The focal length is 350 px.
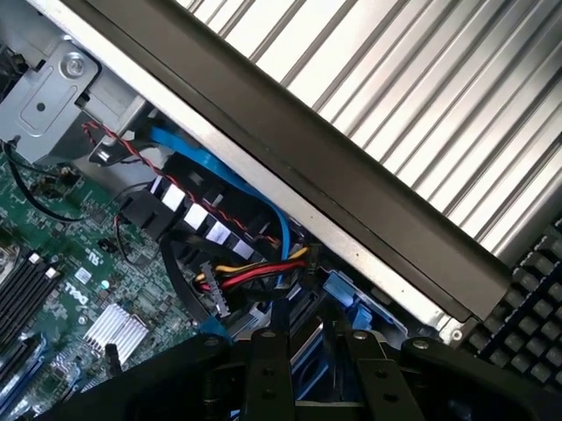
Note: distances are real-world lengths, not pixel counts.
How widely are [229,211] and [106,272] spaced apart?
173mm

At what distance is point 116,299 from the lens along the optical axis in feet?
1.079

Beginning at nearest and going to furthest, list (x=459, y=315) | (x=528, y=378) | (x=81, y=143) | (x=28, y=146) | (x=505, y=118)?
(x=459, y=315) < (x=28, y=146) < (x=81, y=143) < (x=528, y=378) < (x=505, y=118)

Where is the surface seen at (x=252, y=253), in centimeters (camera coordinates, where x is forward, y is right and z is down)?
(24.0, -2.0, 2.8)

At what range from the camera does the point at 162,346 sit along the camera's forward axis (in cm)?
32.9

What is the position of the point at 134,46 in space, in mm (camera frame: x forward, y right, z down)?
(170, -73, -84)

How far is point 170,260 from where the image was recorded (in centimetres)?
17.1

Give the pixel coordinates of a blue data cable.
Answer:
[207, 160]

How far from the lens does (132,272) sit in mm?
329

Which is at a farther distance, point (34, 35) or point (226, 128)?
point (34, 35)

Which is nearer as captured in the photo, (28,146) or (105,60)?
(105,60)

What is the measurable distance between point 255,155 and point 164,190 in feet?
0.348

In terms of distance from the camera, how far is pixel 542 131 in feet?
1.102

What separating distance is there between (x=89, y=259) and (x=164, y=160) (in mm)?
157

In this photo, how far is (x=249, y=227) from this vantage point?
0.231m

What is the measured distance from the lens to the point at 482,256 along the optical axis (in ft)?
0.553

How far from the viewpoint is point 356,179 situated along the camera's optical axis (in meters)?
0.166

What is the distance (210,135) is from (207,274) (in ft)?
0.225
